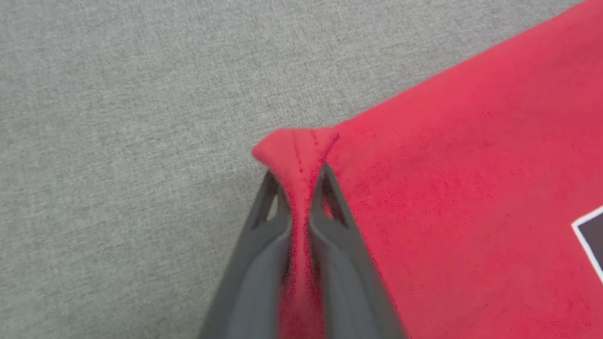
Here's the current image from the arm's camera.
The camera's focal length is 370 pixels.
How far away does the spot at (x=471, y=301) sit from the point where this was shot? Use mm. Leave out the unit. 157
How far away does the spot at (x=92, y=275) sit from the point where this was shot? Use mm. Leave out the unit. 145
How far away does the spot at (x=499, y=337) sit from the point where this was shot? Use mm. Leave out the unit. 154
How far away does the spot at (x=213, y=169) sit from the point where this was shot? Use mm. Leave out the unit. 160
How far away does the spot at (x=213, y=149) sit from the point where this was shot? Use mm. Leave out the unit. 163
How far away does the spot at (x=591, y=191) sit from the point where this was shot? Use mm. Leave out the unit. 177
